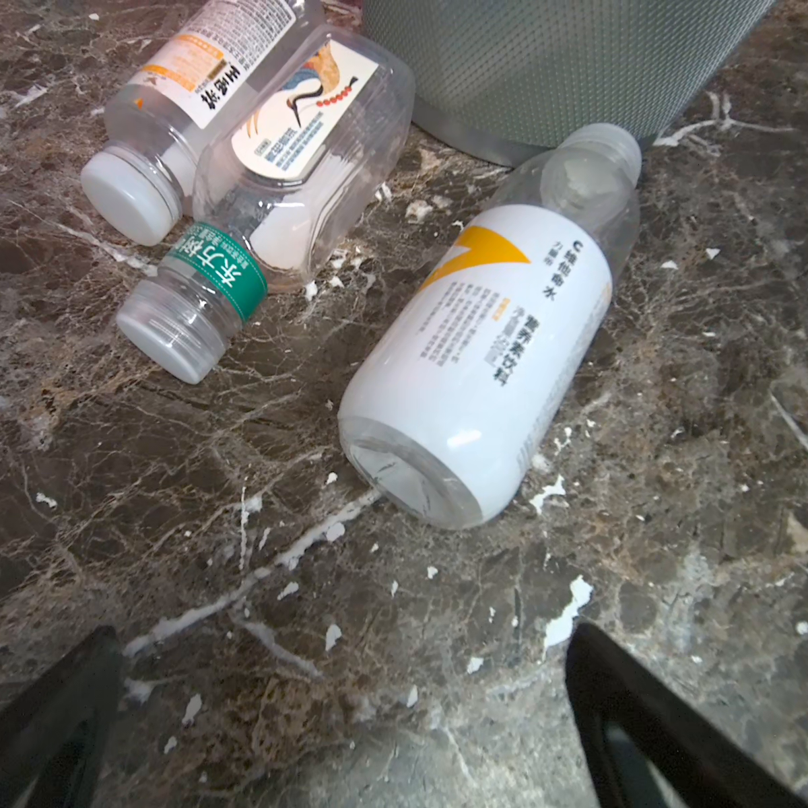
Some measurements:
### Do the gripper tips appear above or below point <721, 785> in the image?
above

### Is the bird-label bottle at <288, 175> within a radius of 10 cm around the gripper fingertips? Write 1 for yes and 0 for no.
0

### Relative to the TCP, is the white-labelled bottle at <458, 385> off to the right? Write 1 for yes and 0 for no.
1

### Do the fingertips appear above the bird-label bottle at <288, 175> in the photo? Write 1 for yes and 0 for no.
0

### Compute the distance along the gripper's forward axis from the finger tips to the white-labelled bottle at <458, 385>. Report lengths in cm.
around 6.1 cm

